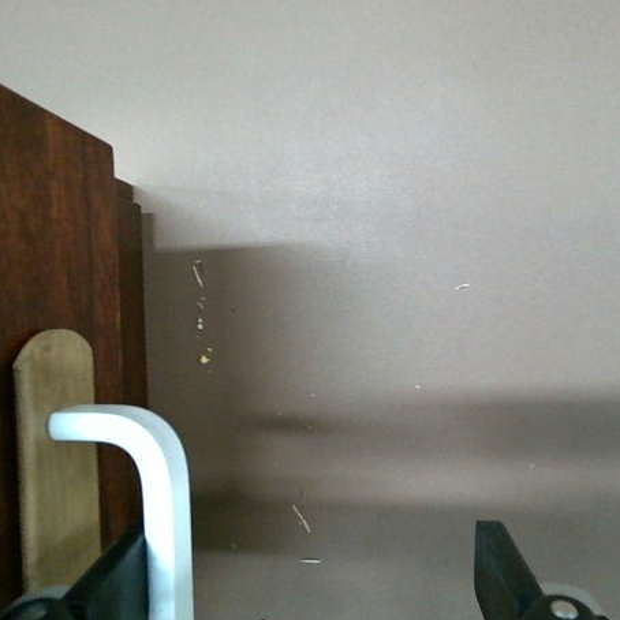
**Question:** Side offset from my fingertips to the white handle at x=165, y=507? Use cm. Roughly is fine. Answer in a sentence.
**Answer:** Lining my fingers up with the white handle at x=165, y=507 takes a sideways move of 4 centimetres to the left.

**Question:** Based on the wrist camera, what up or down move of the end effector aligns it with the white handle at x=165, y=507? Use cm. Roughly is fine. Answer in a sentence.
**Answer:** To line the gripper up with the white handle at x=165, y=507 in its own frame, it must move 2 centimetres up.

